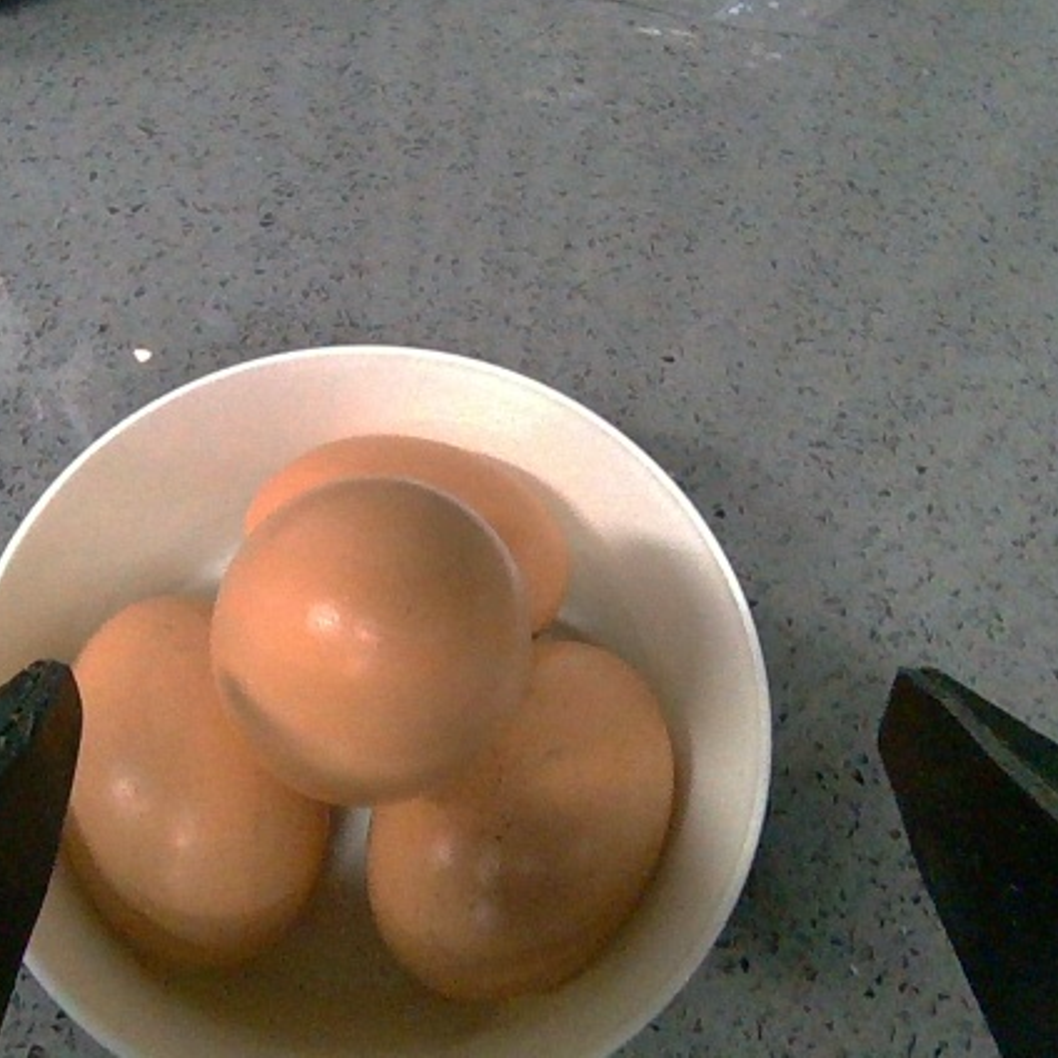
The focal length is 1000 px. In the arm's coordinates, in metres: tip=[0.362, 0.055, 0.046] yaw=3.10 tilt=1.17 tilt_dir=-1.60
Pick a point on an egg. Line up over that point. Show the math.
Egg: at (370, 620)
Spot straight below the gripper: (450, 756)
Error right in the picture ≈ -0.009 m
Error up in the picture ≈ 0.012 m
Picture right, in the arm's axes = (cos(yaw), sin(yaw)) = (cos(3.10), sin(3.10)) = (-0.999, 0.042)
Picture up, in the arm's axes = (-sin(yaw), cos(yaw)) = (-0.042, -0.999)
Move = error right × picture right + error up × picture up = -0.009 × (-0.999, 0.042) + 0.012 × (-0.042, -0.999) = (0.008, -0.012) m
Goal = tip + move = (0.362, 0.055) + (0.008, -0.012) = (0.370, 0.043) m
Distance to move = √(0.008² + (-0.012)²) = 0.014 m
Lined up already (within 0.02 m)? 0.014 < 0.02, so yes
